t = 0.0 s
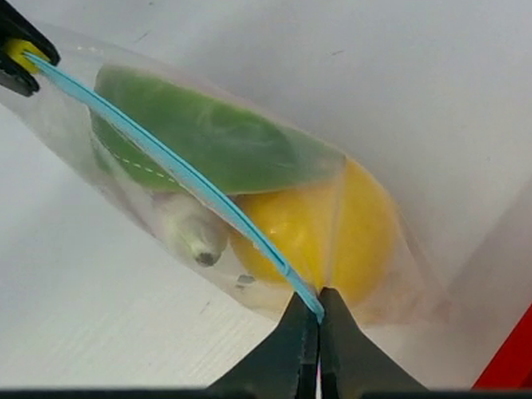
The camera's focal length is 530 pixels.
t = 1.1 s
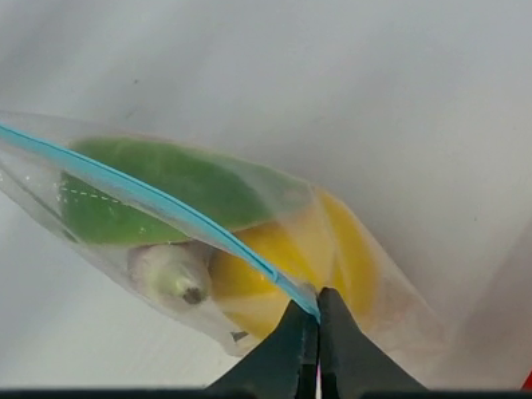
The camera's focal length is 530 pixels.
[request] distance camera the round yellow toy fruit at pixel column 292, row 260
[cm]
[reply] about 18.9cm
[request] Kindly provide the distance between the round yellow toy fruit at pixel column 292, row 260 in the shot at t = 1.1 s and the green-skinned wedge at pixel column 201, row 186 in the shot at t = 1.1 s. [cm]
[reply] about 4.2cm
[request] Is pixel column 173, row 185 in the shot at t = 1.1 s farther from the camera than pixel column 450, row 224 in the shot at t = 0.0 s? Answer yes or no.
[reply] no
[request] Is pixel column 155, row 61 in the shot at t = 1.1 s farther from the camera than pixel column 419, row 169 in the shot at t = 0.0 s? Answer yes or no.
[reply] yes
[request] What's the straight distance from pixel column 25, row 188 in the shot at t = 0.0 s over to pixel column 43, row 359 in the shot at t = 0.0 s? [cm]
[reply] about 12.5cm
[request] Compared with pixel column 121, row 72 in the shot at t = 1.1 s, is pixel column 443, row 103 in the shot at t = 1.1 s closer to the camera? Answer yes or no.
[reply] yes
